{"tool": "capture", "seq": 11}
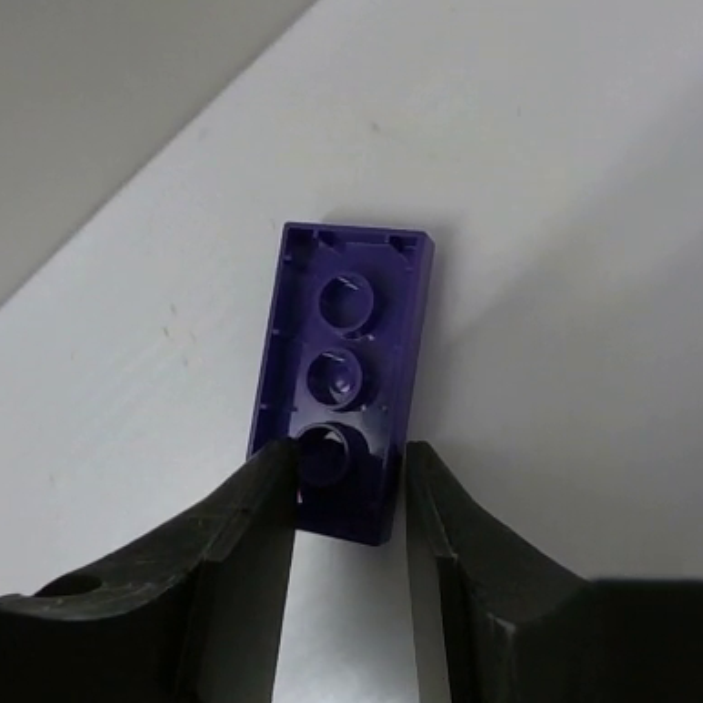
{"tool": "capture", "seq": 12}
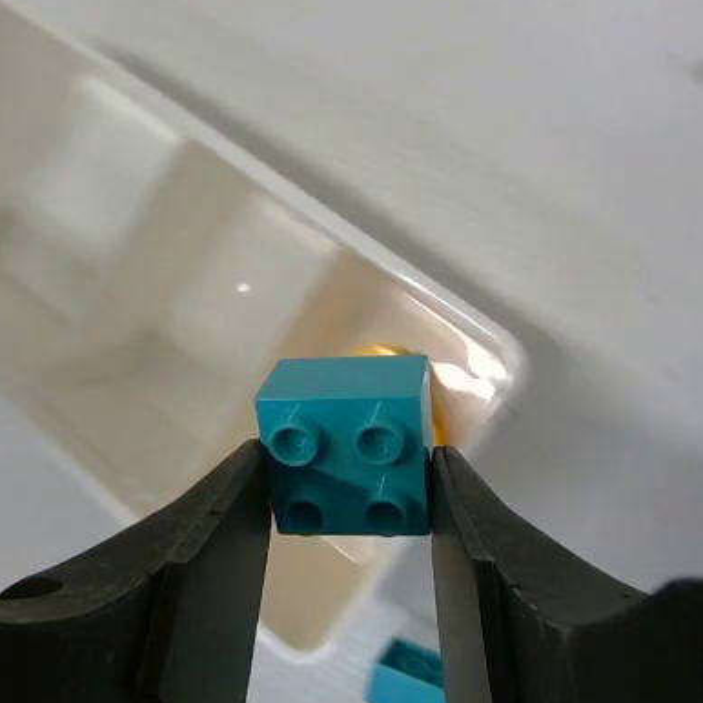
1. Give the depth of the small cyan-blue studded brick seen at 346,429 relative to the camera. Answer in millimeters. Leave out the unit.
132
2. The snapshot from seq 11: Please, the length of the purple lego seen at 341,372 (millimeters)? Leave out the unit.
63
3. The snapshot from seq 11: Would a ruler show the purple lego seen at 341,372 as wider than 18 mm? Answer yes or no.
Yes
